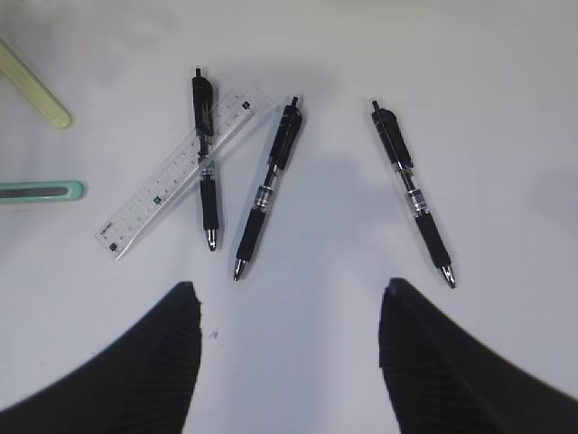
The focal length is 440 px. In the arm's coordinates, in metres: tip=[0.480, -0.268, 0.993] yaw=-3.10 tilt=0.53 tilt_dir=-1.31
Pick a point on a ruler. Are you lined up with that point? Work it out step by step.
Ruler: pixel (175, 175)
Where the gripper would land: (316, 258)
Offset right in the image ~ -0.108 m
Offset up in the image ~ 0.065 m
Image right, in the arm's axes = (cos(yaw), sin(yaw)) = (cos(-3.10), sin(-3.10)) = (-0.999, -0.042)
Image up, in the arm's axes = (-sin(yaw), cos(yaw)) = (0.042, -0.999)
Move = offset right * image right + offset up * image up = -0.108 * (-0.999, -0.042) + 0.065 * (0.042, -0.999) = (0.111, -0.060) m
Target = tip + move = (0.480, -0.268) + (0.111, -0.060) = (0.591, -0.328) m
Distance to move = sqrt(0.111**2 + (-0.060)**2) = 0.126 m
Lined up (within 0.02 m)? 0.126 >= 0.02, so no
